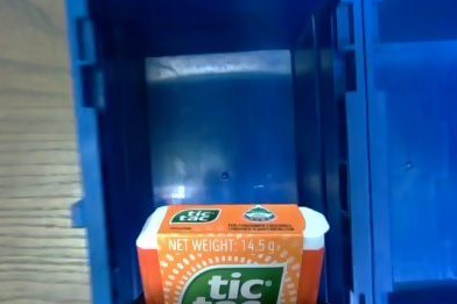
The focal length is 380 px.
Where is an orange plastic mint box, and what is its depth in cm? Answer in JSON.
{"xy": [230, 256], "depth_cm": 7.4}
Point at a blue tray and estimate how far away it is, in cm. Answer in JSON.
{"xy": [365, 94], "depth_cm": 12.5}
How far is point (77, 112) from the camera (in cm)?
12.7
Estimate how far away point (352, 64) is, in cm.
12.7
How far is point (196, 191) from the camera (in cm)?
20.6
